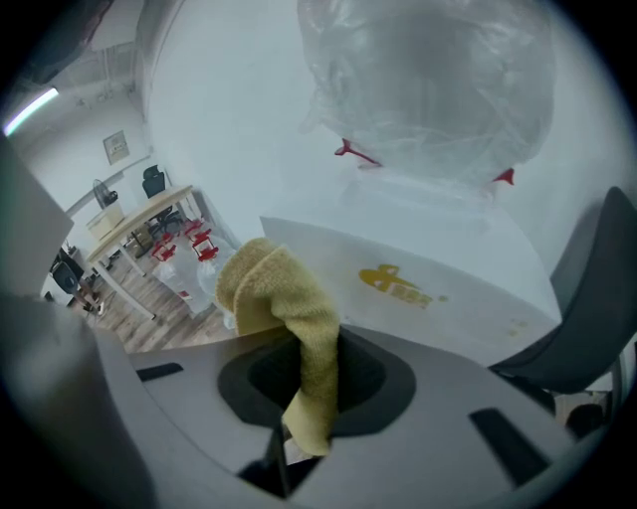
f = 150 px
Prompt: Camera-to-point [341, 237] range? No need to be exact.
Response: I'd estimate 11 cm.

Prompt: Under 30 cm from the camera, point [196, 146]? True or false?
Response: False

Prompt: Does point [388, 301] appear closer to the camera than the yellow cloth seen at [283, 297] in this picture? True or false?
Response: False

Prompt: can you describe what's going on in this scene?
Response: a fuzzy yellow cloth is draped at the gripper, in front of a white surface with a yellow logo and a big clear plastic bag above it. behind that there's a room with white walls, a light wooden table, office chairs and some clear bags with red ties on the floor.

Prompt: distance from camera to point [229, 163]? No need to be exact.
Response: I'd estimate 57 cm.

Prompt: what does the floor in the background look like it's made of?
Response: wood or wood-look planks

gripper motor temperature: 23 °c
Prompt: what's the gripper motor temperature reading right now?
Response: 23 °c

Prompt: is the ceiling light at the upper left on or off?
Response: on

